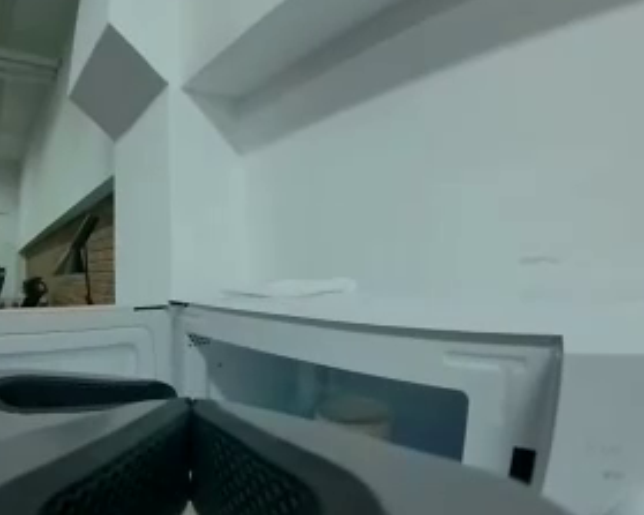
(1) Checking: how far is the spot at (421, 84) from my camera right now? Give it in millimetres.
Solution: about 538 mm
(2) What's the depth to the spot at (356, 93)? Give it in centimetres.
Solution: about 61.1 cm
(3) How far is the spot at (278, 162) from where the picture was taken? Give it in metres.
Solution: about 0.740 m
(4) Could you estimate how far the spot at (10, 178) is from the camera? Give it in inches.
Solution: about 132.1 in
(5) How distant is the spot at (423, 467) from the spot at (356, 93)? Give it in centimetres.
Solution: about 63.3 cm
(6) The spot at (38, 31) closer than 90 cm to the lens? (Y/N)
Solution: N
